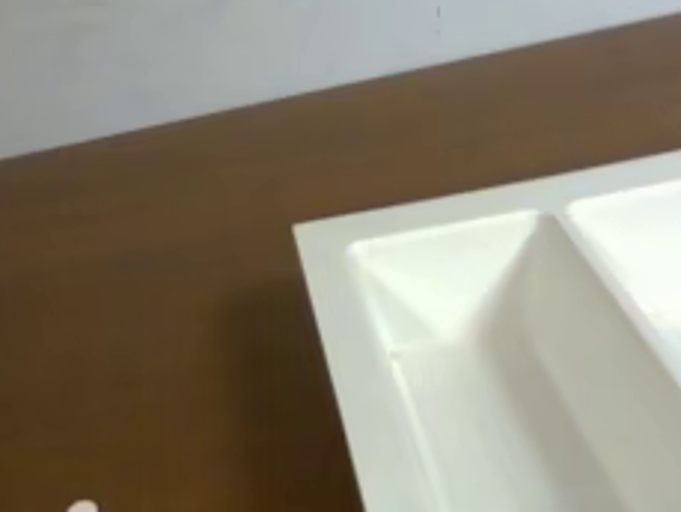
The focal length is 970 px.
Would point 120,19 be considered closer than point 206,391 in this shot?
No

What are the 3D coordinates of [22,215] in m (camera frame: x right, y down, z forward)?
(-0.178, -0.023, 0.522)

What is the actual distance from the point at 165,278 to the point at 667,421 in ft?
0.768

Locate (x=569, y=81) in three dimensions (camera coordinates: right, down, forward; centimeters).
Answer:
(12.0, -9.5, 57.0)

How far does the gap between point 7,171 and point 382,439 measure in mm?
381

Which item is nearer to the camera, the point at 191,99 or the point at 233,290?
the point at 233,290

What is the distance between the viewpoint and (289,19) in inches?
22.91

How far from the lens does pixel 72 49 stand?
0.563 metres

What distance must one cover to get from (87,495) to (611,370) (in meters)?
0.179

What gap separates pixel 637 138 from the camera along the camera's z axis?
508 millimetres

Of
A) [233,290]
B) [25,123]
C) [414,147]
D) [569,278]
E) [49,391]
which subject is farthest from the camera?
[25,123]

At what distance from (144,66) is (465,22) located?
192mm

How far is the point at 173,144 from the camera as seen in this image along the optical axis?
0.575 meters

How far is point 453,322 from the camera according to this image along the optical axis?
0.389 meters

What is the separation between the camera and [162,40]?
57.1cm

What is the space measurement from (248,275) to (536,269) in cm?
13.2

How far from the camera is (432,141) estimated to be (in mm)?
533

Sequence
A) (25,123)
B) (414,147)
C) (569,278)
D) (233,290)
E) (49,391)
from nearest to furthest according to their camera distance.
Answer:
(569,278) < (49,391) < (233,290) < (414,147) < (25,123)

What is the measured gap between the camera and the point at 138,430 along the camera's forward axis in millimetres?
364

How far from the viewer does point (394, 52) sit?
0.606 m

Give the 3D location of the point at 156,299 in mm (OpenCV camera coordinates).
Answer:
(-85, 20, 438)

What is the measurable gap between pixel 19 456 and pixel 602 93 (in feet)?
1.185
